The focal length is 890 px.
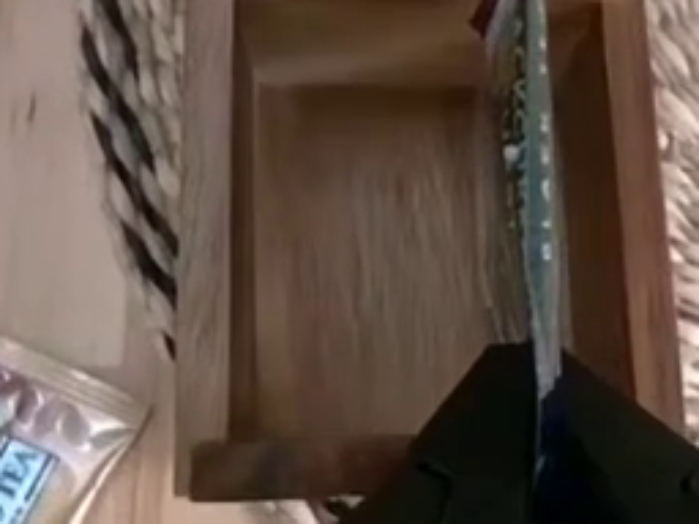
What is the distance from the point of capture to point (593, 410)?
83 mm

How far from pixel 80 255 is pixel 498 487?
145 millimetres

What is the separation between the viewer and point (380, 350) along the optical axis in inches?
6.91

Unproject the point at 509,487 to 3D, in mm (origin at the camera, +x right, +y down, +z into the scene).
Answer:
(13, 18, 69)

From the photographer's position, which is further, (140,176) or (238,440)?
(140,176)

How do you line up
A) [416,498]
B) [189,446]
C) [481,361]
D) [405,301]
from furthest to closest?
[405,301] → [189,446] → [481,361] → [416,498]

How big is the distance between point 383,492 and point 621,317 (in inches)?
3.16

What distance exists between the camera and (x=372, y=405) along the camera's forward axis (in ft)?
0.564

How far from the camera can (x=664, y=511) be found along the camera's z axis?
64 millimetres

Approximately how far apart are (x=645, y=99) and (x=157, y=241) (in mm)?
104

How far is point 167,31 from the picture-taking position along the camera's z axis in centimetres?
20.1

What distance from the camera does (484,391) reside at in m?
0.089

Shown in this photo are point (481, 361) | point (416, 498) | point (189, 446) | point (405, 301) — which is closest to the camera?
point (416, 498)

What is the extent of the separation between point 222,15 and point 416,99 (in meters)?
0.052

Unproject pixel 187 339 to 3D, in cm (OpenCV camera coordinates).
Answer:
(-2.4, 1.2, 13.9)

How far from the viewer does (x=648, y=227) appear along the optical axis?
0.139 m

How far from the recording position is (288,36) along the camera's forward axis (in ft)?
0.518

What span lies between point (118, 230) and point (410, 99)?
68mm

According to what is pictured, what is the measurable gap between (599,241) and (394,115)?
5.9 cm

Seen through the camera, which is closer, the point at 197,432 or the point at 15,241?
the point at 197,432

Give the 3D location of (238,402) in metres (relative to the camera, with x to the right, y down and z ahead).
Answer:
(-0.016, 0.021, 0.138)

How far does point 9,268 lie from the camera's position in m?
0.195
